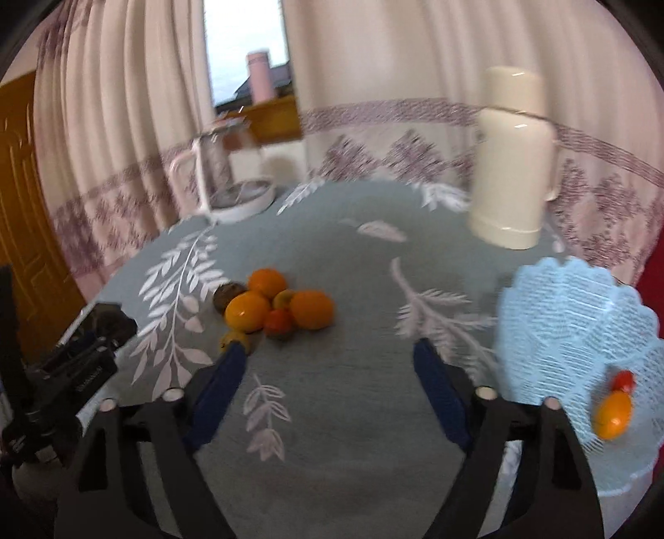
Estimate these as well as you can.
Q1. Give me the depth of the orange fruit near x=312, y=309. No need to be exact. Reply in plain English.
A1. About 9 inches from the camera.

Q2. Before the grasp: does the orange fruit near x=312, y=309 fit within a 0.99 inches grip aperture? (Y/N)
A2. N

